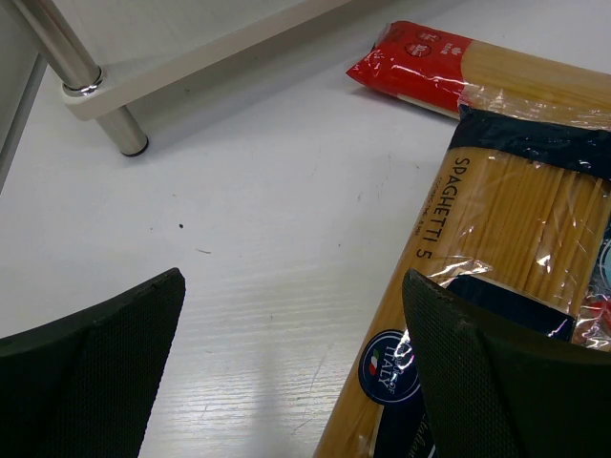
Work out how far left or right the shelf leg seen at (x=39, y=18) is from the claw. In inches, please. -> Left 5.9 in.
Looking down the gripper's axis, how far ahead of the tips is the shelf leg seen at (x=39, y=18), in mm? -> About 148 mm.
